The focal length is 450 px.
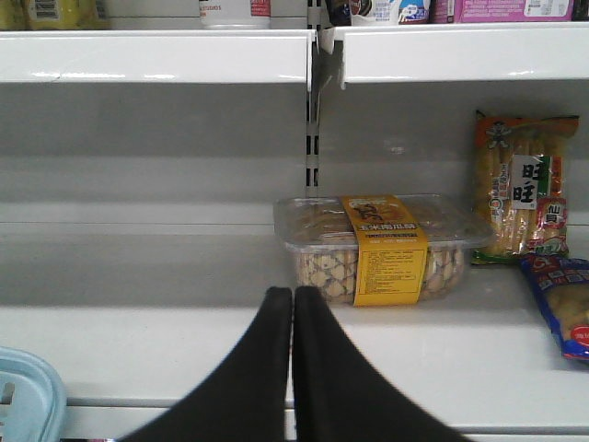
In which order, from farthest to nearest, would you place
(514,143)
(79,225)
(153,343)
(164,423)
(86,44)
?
(79,225) > (514,143) > (153,343) > (86,44) > (164,423)

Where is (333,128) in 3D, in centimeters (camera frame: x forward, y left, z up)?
(64.4, -5.5, 11.1)

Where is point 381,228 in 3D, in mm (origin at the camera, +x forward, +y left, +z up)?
(496, -95, -24)

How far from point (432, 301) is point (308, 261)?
156 mm

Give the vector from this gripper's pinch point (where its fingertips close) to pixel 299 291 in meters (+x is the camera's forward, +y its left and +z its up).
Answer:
(-0.006, -0.001, 0.009)

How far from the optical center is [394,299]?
0.511 metres

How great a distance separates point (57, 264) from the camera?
0.632 meters

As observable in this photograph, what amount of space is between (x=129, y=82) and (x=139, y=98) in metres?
0.378

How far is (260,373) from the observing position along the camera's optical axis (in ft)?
0.252

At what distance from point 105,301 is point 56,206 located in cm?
23.9

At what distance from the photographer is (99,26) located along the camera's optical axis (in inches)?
21.97

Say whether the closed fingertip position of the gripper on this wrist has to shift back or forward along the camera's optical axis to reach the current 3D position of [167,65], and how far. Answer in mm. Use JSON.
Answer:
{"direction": "forward", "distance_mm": 164}

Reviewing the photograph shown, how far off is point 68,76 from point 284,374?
0.274m

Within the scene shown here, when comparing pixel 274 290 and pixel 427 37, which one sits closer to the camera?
pixel 274 290

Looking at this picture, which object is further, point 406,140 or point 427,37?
point 406,140

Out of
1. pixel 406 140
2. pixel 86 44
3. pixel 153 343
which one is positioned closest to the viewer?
pixel 86 44

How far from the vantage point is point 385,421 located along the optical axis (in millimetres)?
63

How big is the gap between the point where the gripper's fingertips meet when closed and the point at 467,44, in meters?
0.208

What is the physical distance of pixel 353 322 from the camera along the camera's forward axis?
49.4cm

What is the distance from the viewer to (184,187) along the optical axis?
0.684 metres

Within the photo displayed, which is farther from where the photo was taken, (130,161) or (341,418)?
(130,161)

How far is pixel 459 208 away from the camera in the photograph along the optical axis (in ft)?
1.882

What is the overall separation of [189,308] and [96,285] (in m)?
0.139

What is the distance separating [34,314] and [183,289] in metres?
0.165

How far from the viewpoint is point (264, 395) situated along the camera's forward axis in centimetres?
7.0

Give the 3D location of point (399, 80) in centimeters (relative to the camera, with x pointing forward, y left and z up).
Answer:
(26.0, -6.0, 7.2)

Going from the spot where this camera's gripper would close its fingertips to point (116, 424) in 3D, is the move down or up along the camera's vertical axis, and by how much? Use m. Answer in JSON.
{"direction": "down", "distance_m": 0.155}
